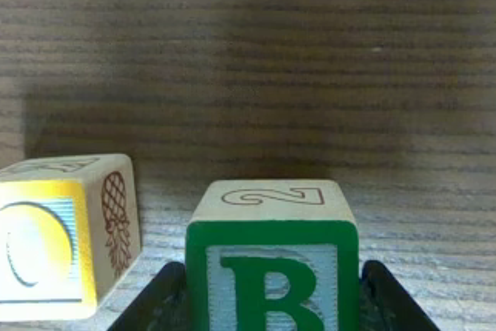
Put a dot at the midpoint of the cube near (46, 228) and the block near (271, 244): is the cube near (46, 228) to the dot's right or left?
left
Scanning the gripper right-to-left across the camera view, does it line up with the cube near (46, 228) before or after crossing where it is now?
after
